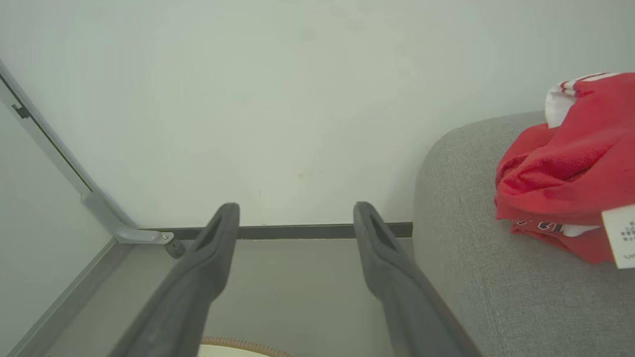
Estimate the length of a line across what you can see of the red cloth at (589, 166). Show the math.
True size: about 13.9 cm
Edge pixels: (589, 81), (589, 262)
Size in pixels = 262 - 81 = 181 px
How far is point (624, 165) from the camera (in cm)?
14.0
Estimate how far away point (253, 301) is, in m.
0.675
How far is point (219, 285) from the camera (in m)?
0.087
